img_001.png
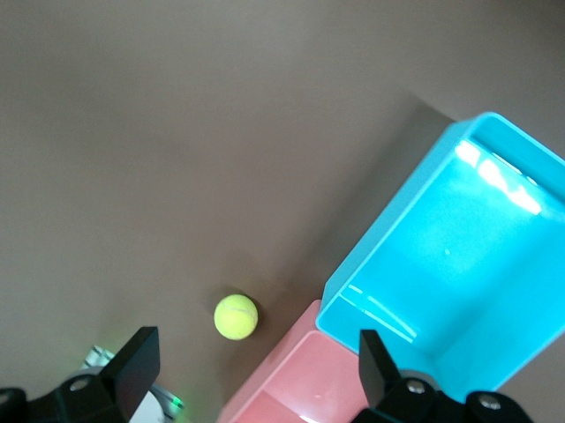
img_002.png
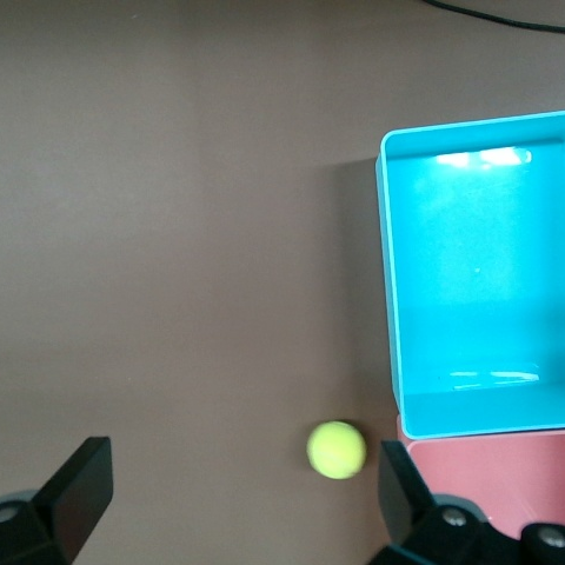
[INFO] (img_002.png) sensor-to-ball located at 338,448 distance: 546 millimeters
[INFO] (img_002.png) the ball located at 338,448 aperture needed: 76 millimeters
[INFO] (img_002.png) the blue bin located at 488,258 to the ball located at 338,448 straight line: 291 millimeters
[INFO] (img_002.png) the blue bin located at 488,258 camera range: 542 millimeters
